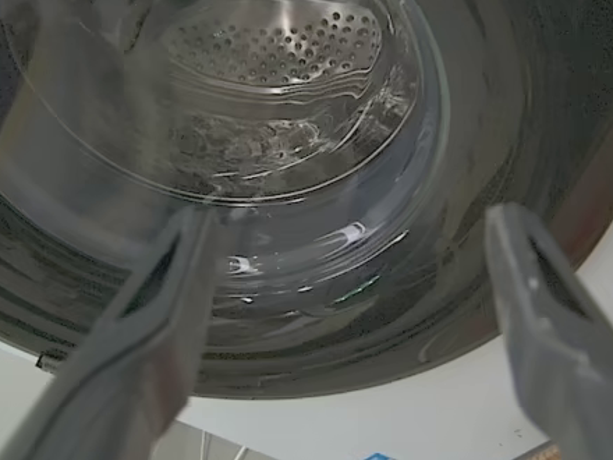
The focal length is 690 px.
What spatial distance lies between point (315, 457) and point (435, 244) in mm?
336

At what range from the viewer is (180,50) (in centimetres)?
43.2

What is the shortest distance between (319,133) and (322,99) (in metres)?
0.026

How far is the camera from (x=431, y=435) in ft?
2.185

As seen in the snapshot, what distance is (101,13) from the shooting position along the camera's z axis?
407 millimetres

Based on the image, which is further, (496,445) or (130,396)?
(496,445)

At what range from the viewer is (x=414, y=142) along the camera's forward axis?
0.436 metres

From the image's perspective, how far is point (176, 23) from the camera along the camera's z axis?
417 millimetres

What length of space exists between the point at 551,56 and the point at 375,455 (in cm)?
47.5

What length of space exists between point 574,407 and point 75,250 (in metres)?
0.466

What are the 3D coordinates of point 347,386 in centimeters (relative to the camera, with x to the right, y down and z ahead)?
(3.2, 12.2, 55.0)

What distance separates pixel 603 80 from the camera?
337 mm

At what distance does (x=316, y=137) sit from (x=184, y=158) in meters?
0.097

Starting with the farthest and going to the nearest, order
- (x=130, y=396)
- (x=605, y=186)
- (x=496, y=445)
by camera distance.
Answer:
(x=496, y=445) → (x=605, y=186) → (x=130, y=396)

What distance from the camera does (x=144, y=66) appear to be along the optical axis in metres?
0.440

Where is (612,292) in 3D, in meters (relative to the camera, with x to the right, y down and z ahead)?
(0.231, 0.046, 0.513)

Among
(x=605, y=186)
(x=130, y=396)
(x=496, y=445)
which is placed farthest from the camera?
(x=496, y=445)

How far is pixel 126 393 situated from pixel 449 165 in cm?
35.6

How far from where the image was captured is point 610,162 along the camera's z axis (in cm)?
37.2

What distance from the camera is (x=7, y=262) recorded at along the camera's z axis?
0.494 meters

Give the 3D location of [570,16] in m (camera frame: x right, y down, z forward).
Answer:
(0.126, -0.103, 0.317)

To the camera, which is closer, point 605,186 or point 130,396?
point 130,396

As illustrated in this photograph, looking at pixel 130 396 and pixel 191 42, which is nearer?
pixel 130 396
